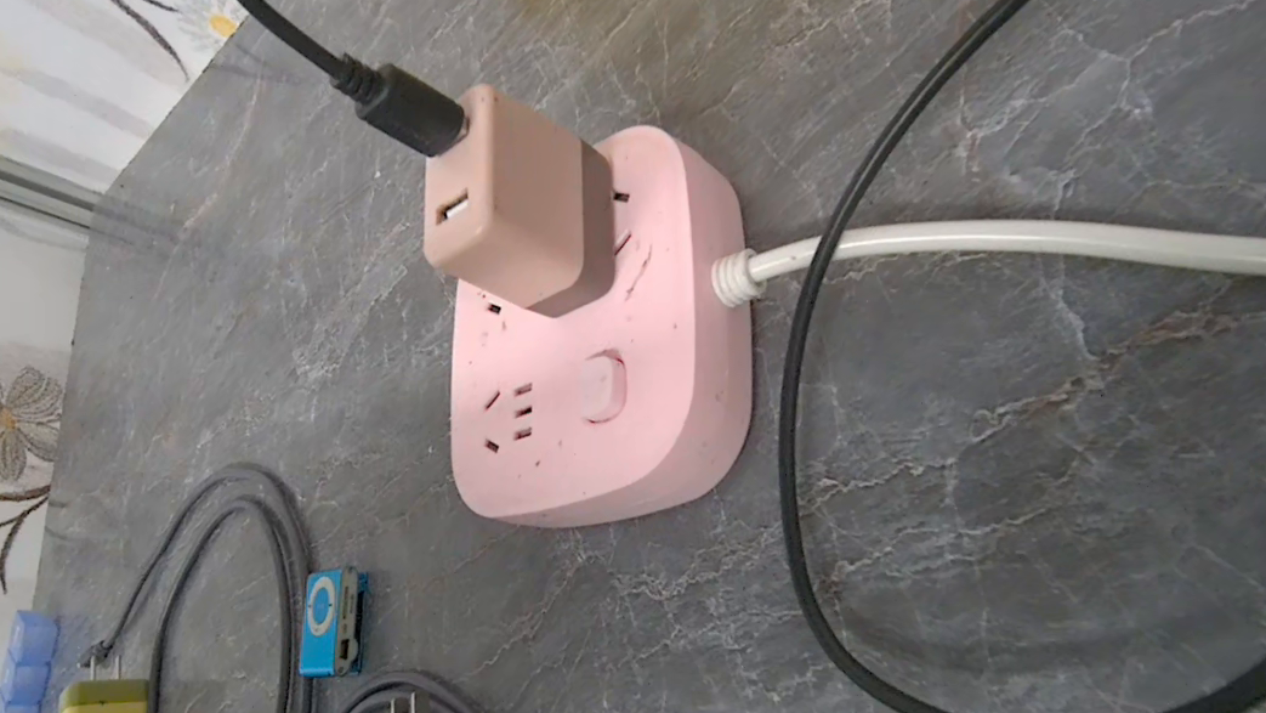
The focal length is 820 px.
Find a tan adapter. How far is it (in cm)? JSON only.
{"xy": [515, 191], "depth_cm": 19.8}
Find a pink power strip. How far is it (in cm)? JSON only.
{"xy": [603, 403], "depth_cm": 21.2}
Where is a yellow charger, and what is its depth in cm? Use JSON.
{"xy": [102, 707], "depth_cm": 45.4}
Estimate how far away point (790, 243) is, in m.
0.220
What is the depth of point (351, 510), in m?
0.357
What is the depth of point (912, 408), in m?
0.189
